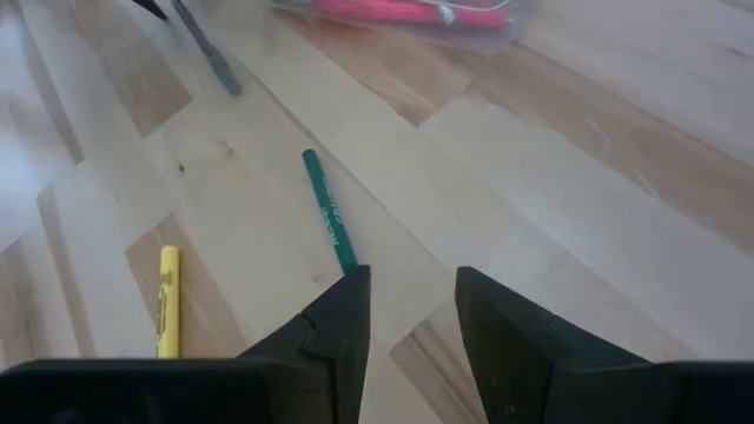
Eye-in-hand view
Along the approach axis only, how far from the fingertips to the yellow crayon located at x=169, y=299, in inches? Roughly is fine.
3 in
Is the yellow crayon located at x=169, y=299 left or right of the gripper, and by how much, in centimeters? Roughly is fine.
12 cm to the left
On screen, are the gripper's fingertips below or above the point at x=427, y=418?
above
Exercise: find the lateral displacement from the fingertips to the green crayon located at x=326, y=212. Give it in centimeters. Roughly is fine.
4 cm to the left
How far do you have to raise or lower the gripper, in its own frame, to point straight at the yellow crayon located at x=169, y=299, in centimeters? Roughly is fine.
6 cm down
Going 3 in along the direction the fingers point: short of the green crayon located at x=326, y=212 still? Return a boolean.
true
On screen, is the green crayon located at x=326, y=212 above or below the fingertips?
above
